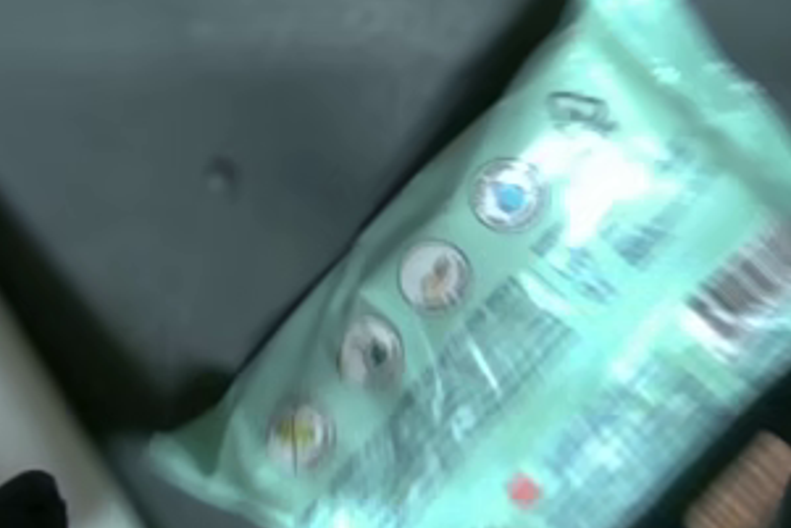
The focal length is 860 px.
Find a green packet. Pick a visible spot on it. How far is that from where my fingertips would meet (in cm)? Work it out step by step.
Where the fingertips would meet: pixel (397, 519), depth ~ 9.5 cm
Green packet: pixel (616, 258), depth ~ 15.7 cm
Forward = object depth - fingertip depth = 15.7 - 9.5 = 6.2 cm
Right of the fingertips ~ 4.0 cm
Down from the fingertips ~ -2.6 cm
Distance = sqrt(forward**2 + right**2 + down**2) = sqrt(6.2**2 + 4.0**2 + (-2.6)**2) = 7.8 cm
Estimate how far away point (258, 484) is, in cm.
15.6
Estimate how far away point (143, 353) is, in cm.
16.5
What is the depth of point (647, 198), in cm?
15.8
